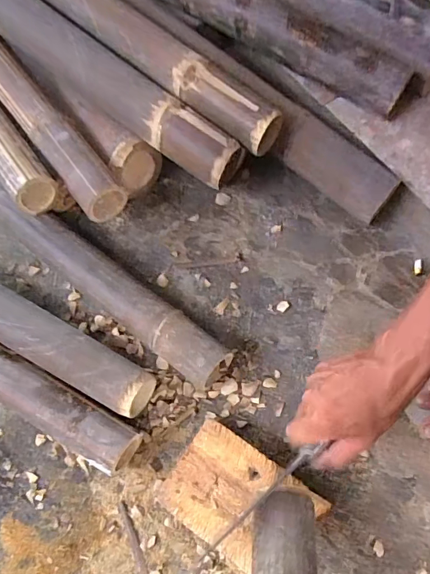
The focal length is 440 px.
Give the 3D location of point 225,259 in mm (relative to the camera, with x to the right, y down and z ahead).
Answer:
(15, -31, 635)

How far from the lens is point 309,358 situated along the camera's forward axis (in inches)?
22.20

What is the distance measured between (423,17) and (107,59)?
443mm

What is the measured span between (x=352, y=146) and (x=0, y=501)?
626 millimetres

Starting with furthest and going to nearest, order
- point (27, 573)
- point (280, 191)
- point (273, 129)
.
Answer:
1. point (280, 191)
2. point (273, 129)
3. point (27, 573)

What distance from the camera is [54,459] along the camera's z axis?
52.6 cm

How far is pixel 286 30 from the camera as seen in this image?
655 mm

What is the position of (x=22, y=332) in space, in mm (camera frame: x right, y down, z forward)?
(-231, 60, 538)

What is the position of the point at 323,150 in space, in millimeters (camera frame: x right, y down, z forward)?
(138, -163, 607)

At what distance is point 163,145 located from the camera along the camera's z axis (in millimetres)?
605

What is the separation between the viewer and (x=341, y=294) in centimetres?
60.0

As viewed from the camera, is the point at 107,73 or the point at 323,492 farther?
the point at 107,73

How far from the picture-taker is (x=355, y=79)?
63.3 centimetres

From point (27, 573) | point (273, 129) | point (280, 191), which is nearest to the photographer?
point (27, 573)

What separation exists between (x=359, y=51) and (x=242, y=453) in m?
0.531

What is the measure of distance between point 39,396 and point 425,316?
41.6 cm

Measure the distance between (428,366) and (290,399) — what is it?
20.8 cm

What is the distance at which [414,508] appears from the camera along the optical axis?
0.472 m

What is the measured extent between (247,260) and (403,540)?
40.1 centimetres

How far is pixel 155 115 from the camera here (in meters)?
0.593

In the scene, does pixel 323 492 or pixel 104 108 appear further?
pixel 104 108

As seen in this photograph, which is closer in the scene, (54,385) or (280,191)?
(54,385)

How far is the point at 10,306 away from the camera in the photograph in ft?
1.842
